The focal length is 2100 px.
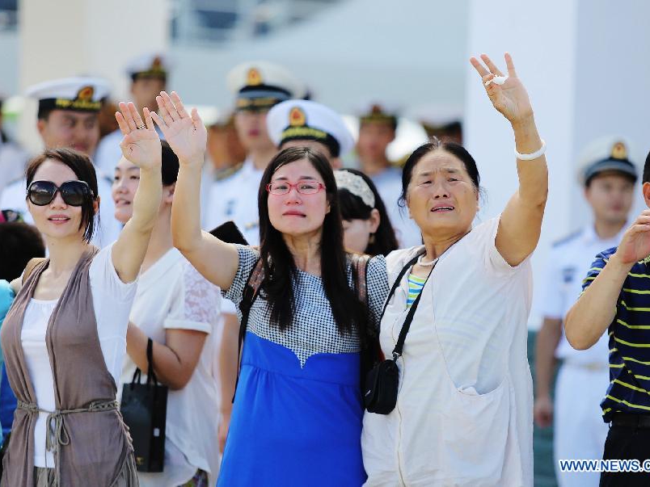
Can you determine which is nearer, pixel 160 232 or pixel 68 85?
pixel 160 232

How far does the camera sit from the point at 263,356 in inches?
263

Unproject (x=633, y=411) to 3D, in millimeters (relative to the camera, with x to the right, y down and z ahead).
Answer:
(952, 519, 6489)

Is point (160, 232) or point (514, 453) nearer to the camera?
point (514, 453)

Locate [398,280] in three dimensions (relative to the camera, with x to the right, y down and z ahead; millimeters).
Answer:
(237, 120, 6805)

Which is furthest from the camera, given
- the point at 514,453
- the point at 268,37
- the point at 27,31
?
the point at 268,37

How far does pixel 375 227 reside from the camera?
8.68m

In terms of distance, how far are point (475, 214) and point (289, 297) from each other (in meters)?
0.72

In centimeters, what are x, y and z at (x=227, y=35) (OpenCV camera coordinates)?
(-173, -371, 3740)

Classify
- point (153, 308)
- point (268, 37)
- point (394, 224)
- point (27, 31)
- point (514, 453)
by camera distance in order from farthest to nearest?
point (268, 37), point (27, 31), point (394, 224), point (153, 308), point (514, 453)

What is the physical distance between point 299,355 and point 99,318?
0.64 meters

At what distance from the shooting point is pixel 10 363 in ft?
21.4

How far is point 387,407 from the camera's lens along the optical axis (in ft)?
20.9

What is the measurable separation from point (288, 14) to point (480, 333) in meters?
33.3

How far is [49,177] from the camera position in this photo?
692cm

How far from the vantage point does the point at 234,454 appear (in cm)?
657

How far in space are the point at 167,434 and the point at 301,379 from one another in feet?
4.31

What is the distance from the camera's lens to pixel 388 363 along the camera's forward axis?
644cm

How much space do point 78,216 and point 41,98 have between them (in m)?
4.72

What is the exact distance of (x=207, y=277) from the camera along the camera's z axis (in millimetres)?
6757

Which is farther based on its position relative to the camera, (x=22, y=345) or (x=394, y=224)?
(x=394, y=224)

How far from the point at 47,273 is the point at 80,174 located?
0.37 metres

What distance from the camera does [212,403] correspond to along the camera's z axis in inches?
319
